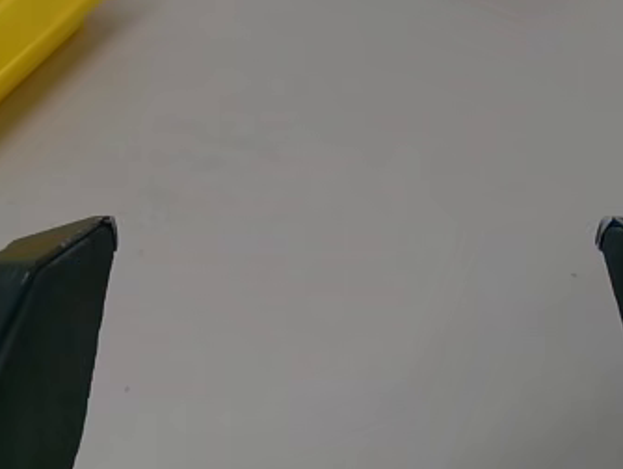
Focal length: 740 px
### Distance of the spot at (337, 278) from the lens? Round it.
25 cm

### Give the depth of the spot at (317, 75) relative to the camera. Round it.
30 cm

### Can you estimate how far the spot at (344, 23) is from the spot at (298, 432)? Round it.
18 cm

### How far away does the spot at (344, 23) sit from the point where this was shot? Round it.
32 cm

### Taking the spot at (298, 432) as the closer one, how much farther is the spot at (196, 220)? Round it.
5 cm

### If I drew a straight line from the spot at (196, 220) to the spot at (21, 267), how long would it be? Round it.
20 cm

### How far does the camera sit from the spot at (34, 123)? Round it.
31 cm

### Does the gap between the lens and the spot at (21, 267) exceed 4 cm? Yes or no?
yes

